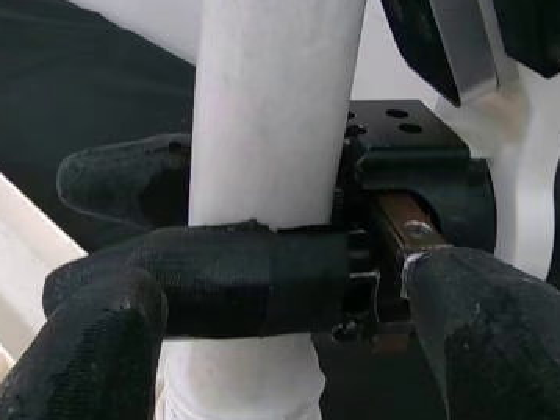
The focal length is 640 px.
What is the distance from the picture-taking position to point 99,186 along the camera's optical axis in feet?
0.595

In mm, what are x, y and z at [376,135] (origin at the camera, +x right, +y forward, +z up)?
(25, 165, 20)

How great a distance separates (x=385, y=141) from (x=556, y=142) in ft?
0.132

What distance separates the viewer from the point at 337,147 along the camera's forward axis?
15.2cm

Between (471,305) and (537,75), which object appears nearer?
(471,305)

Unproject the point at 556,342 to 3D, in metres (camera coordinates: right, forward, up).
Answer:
(0.030, 0.070, -0.014)

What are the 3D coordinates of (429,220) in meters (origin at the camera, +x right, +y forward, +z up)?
(0.035, 0.152, -0.002)

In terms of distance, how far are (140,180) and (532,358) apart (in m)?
0.135

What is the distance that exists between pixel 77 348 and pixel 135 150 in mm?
121

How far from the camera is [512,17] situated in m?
0.130

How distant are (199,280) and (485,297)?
6.8cm

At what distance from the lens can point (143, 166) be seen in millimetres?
183

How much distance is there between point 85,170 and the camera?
7.10 inches

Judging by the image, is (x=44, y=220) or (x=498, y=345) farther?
(x=44, y=220)

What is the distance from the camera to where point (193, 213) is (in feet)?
0.540

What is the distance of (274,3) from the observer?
13.1 centimetres

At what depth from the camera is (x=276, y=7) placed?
0.429 feet

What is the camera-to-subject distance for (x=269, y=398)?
200mm

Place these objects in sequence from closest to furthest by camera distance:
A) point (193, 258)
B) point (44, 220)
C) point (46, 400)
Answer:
point (46, 400) → point (193, 258) → point (44, 220)

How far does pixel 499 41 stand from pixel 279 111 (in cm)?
5.0

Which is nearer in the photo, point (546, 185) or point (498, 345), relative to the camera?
point (498, 345)

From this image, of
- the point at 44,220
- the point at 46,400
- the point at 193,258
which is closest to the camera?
the point at 46,400

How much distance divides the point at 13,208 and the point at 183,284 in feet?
0.764
